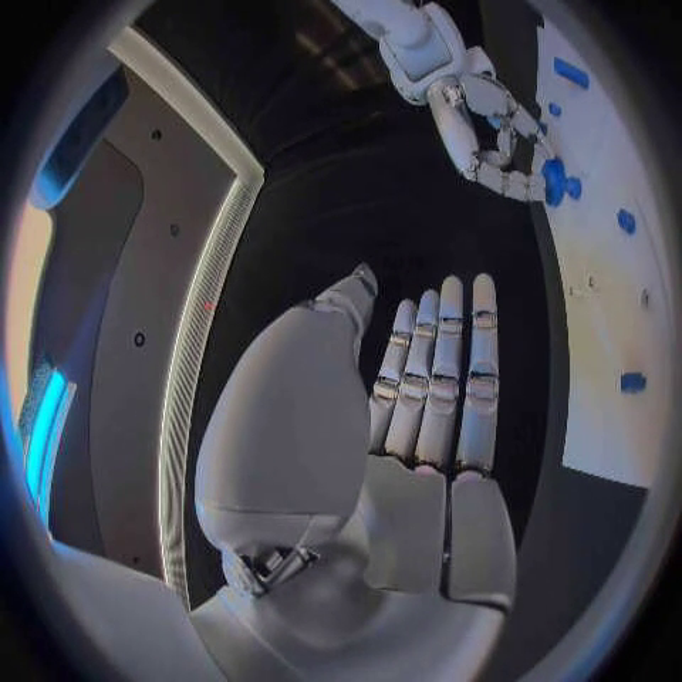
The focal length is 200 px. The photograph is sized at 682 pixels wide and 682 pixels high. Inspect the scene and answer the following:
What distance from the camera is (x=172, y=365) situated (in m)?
0.814
